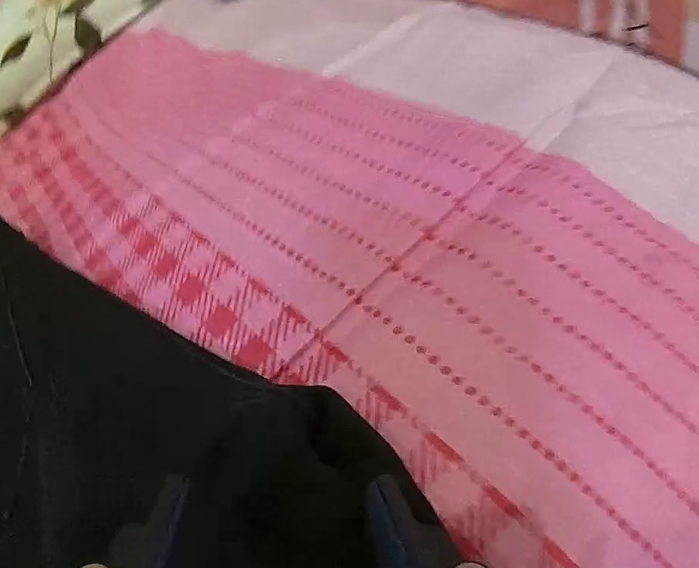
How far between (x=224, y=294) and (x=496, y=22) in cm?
27.1

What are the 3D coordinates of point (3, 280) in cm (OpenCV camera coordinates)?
(-16.6, -0.9, 17.9)

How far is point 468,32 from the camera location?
11.05 inches

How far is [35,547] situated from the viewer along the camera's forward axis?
11.6 cm

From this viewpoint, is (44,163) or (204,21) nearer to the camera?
(44,163)

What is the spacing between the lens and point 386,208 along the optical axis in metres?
0.196

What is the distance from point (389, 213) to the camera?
194 millimetres

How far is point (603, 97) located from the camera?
21.4cm

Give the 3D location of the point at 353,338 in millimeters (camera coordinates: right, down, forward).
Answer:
(2, 19, 163)

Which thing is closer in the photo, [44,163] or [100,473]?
[100,473]

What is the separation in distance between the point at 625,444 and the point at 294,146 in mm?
206

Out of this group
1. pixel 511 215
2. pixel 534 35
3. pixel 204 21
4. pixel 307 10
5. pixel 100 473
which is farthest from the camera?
pixel 204 21

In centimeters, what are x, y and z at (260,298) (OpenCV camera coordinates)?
(-3.5, 0.6, 18.4)

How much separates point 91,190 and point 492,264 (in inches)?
10.15

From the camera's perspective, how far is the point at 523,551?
109 millimetres

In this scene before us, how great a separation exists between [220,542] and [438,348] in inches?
3.64

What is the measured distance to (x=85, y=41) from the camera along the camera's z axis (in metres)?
0.462

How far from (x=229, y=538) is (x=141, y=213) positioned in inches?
7.60

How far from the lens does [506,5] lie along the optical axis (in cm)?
28.5

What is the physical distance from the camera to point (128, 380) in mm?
146

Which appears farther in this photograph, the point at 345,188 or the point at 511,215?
the point at 345,188

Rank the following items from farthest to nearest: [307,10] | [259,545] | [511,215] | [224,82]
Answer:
[307,10] → [224,82] → [511,215] → [259,545]

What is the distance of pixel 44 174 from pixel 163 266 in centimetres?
20.6
